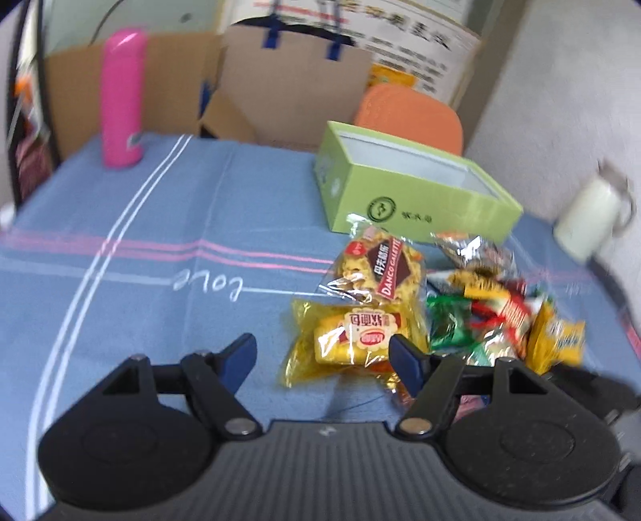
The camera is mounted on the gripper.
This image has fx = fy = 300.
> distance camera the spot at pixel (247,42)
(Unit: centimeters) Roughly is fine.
60 centimeters.
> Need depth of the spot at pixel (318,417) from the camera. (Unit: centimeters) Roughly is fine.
Somewhere near 19 centimeters.
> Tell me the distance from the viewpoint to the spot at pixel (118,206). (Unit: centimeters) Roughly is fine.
Maybe 28 centimeters.
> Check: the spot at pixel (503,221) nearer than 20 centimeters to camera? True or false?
False.
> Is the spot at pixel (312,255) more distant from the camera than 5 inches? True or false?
True.
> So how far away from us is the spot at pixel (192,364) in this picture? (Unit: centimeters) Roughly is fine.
Close to 9 centimeters.
